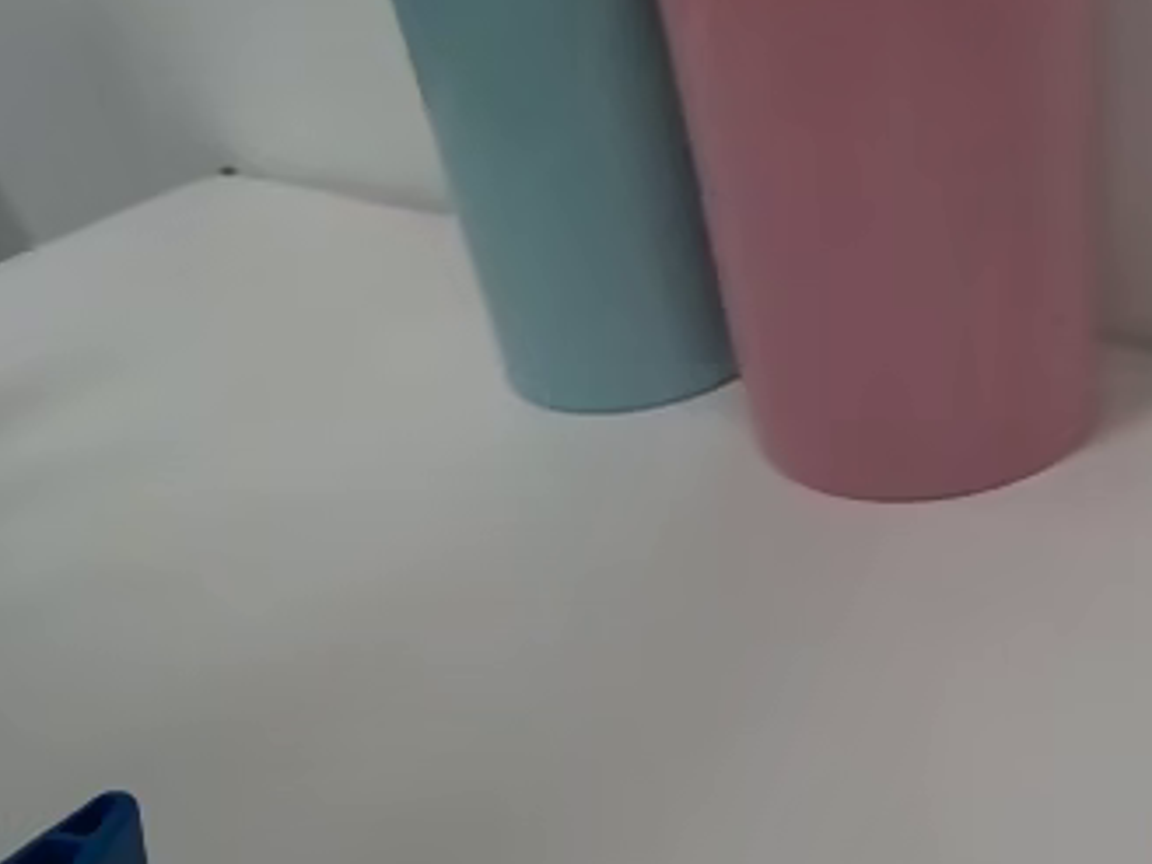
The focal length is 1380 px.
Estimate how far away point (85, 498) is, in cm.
68.0
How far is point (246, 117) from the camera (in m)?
1.117
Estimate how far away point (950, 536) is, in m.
0.509
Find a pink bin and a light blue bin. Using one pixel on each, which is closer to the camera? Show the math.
Pink bin: pixel (891, 113), depth ≈ 45.9 cm
Light blue bin: pixel (537, 50), depth ≈ 56.4 cm
Comparison: 45.9 < 56.4
Answer: pink bin
